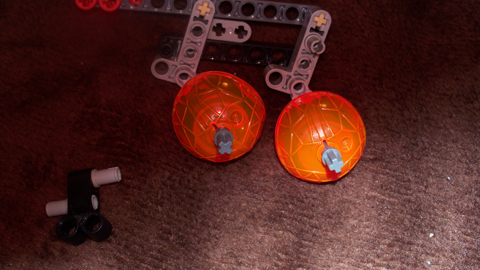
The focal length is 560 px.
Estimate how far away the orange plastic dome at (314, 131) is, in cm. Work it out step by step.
Edges: (320, 91), (320, 182)
Actual span ≈ 3.1 cm
Span in pixels = 182 - 91 = 91 px
Depth = focal length * actual span / span in pixels = 560 * 3.1 / 91 = 19.1 cm
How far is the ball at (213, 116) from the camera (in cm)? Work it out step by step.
Edges: (172, 116), (265, 116)
Actual span ≈ 3.1 cm
Span in pixels = 265 - 172 = 93 px
Depth = focal length * actual span / span in pixels = 560 * 3.1 / 93 = 18.7 cm
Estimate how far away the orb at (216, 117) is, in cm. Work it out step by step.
Edges: (171, 116), (265, 116)
Actual span ≈ 3.1 cm
Span in pixels = 265 - 171 = 94 px
Depth = focal length * actual span / span in pixels = 560 * 3.1 / 94 = 18.5 cm
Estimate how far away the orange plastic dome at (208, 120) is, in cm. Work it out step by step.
Edges: (172, 116), (265, 116)
Actual span ≈ 3.1 cm
Span in pixels = 265 - 172 = 93 px
Depth = focal length * actual span / span in pixels = 560 * 3.1 / 93 = 18.7 cm
